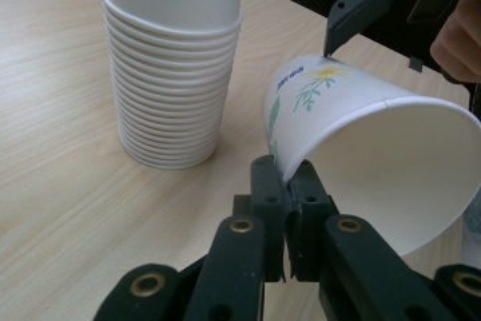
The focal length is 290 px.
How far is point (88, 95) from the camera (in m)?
0.234
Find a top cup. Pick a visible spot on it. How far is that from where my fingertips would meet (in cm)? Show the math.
Where the fingertips would meet: pixel (276, 180), depth ≈ 11.4 cm
Top cup: pixel (202, 16), depth ≈ 13.3 cm
Ahead = object depth − fingertip depth = 13.3 − 11.4 = 1.9 cm
Right of the fingertips ≈ -3.2 cm
Down from the fingertips ≈ -7.4 cm
Distance = √(ahead² + right² + down²) = √(1.9² + (-3.2)² + (-7.4)²) = 8.3 cm
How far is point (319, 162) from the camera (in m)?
0.171
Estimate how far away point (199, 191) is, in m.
0.198
